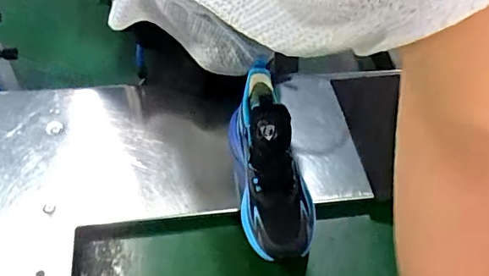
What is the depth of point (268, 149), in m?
0.568
